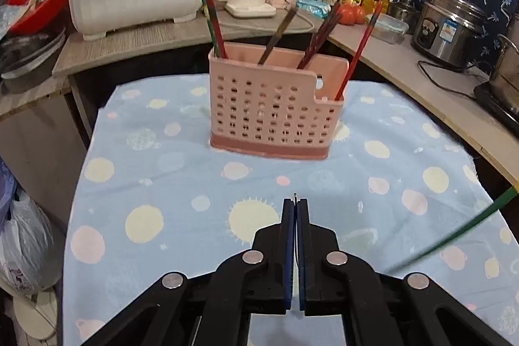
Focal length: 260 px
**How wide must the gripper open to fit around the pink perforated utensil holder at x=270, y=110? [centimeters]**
I'd say 17.9 cm.

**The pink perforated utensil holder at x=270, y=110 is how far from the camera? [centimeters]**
That's 34.3 cm.

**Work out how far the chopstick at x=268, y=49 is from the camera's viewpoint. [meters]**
Estimated at 0.279 m.

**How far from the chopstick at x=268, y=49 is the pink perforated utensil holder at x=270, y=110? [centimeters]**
About 8.9 cm.

